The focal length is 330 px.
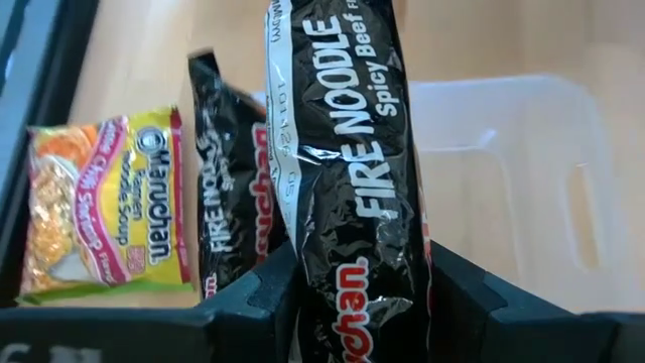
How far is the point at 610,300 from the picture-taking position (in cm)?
21.0

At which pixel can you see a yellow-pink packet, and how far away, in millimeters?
[106,206], 223 millimeters

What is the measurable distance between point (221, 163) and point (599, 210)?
25.0cm

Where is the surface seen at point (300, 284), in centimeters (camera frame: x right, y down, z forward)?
(-0.6, 2.4, 7.8)

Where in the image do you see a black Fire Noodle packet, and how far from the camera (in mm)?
(338,172), 74 mm

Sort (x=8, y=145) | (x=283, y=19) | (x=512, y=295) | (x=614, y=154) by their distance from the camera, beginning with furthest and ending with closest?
(x=8, y=145)
(x=614, y=154)
(x=283, y=19)
(x=512, y=295)

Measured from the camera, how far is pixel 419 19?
0.271m

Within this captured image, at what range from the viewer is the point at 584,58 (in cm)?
24.9

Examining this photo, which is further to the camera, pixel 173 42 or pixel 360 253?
pixel 173 42

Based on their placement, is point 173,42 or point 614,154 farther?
point 173,42

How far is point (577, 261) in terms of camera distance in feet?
0.713

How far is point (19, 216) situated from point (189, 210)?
0.433 ft

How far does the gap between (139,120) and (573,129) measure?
0.322 metres

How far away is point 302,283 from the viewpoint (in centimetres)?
7.7

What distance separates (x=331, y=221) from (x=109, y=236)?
21.0 centimetres

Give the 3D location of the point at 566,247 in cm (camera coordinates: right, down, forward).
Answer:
(16.5, 4.3, 22.0)

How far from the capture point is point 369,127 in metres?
0.077

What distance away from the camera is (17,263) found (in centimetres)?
24.8

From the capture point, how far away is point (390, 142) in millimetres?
76
